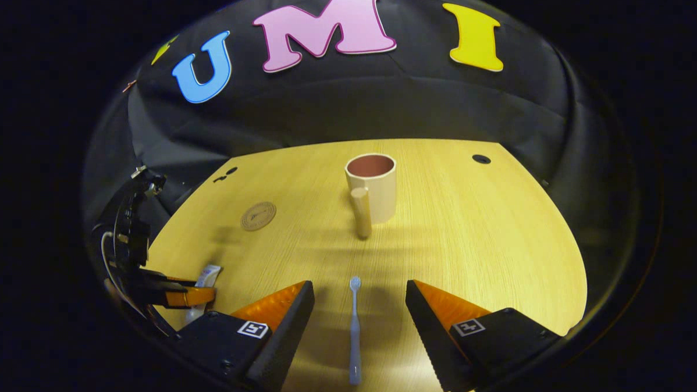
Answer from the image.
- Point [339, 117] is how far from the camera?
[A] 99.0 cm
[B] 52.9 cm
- [B]
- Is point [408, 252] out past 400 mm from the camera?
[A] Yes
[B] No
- [B]
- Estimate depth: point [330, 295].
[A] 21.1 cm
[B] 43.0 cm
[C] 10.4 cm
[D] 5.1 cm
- [A]
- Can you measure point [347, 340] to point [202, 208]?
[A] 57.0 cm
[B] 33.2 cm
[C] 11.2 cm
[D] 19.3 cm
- [A]
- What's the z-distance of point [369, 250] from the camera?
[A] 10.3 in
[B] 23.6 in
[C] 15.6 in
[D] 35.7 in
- [A]
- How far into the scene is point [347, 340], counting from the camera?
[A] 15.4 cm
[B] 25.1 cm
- [A]
